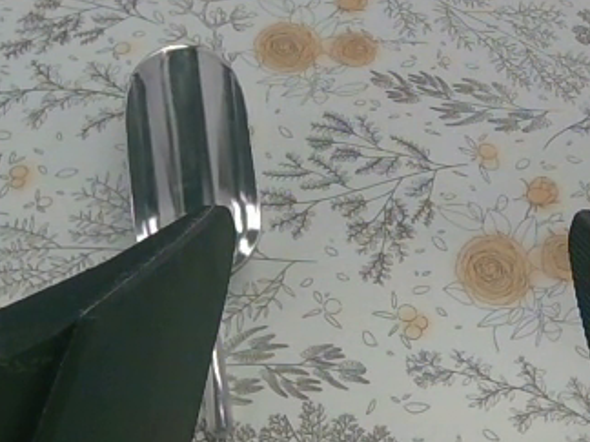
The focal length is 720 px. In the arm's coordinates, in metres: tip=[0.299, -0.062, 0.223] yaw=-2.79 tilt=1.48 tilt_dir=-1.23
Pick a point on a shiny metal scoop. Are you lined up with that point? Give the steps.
Shiny metal scoop: pixel (188, 137)
Going straight down, the gripper lands at: (342, 437)
Gap right in the image ≈ -0.080 m
Gap up in the image ≈ 0.115 m
Image right, in the arm's axes = (cos(yaw), sin(yaw)) = (cos(-2.79), sin(-2.79)) = (-0.939, -0.344)
Image up, in the arm's axes = (-sin(yaw), cos(yaw)) = (0.344, -0.939)
Move = gap right * image right + gap up * image up = -0.080 * (-0.939, -0.344) + 0.115 * (0.344, -0.939) = (0.115, -0.080) m
New position = tip + move = (0.299, -0.062) + (0.115, -0.080) = (0.414, -0.142) m
Length of the move = sqrt(0.115^2 + (-0.080)^2) = 0.140 m
Lined up (within 0.02 m)? 0.140 >= 0.02, so no
